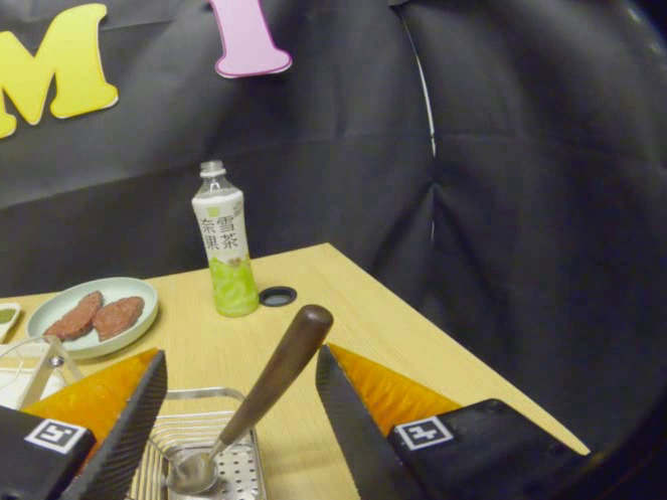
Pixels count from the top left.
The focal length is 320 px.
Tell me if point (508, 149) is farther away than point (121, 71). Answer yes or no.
yes
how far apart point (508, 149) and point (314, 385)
About 629 mm.
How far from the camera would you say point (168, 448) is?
Point (168, 448) sits about 177 mm away.
